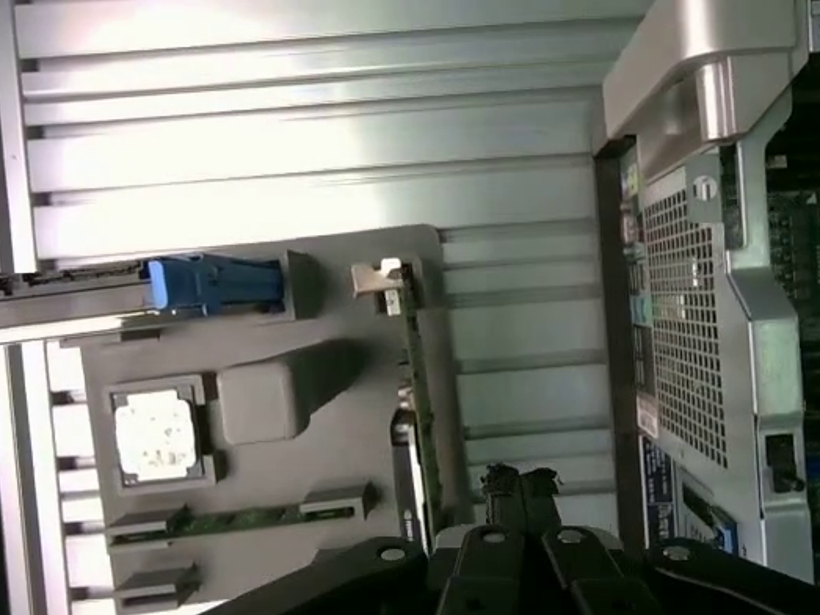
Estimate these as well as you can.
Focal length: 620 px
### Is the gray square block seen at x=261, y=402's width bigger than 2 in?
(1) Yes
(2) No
2

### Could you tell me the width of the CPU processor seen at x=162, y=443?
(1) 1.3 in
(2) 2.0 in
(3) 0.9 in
2

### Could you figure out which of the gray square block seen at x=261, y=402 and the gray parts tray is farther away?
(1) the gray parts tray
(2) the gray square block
1

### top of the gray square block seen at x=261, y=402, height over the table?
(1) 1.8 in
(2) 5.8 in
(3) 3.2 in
2

